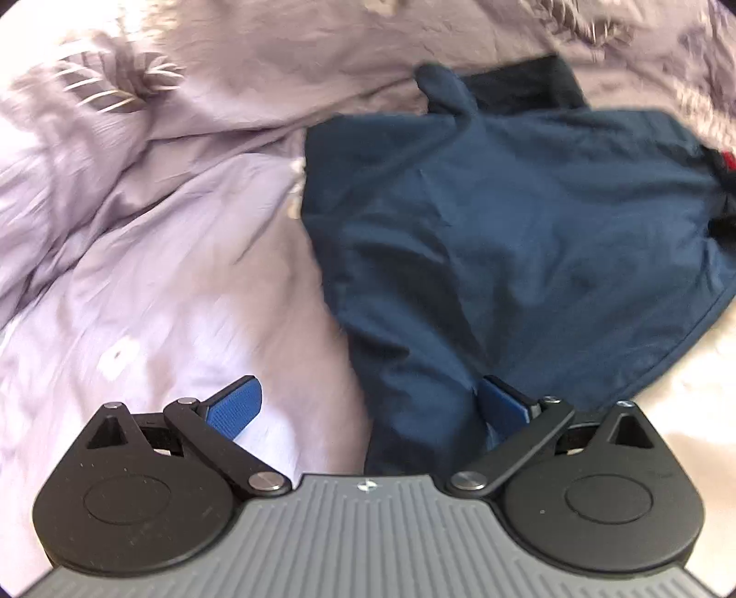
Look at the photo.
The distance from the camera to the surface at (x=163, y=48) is 206 millimeters.
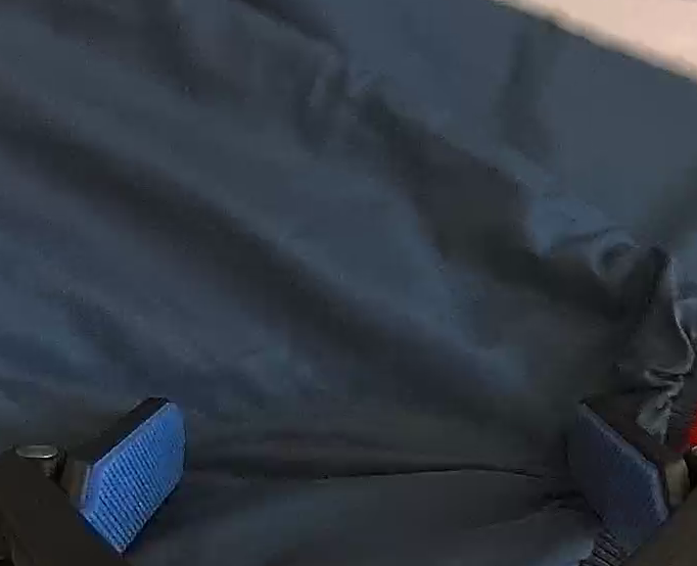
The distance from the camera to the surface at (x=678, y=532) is 72 millimeters.
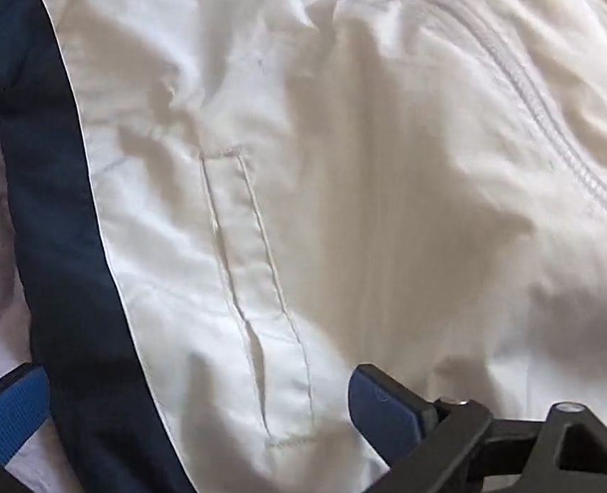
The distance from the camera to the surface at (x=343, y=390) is 167 millimeters.
